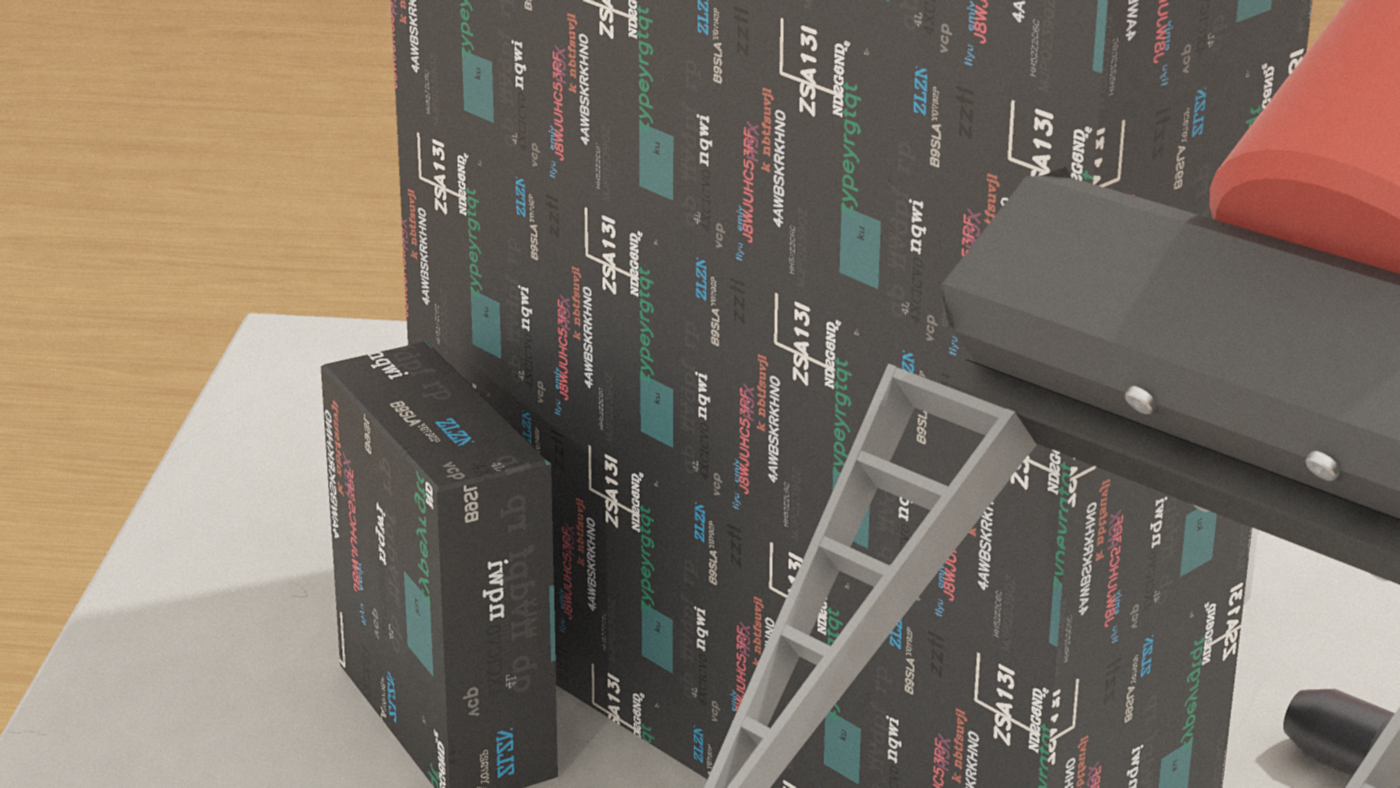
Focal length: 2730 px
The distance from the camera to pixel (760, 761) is 16.5 inches.
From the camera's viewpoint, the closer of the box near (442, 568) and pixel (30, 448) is the box near (442, 568).
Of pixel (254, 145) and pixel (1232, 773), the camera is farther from pixel (254, 145).
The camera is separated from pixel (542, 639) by 23.7 inches.
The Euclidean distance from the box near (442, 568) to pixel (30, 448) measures 72.8 inches.
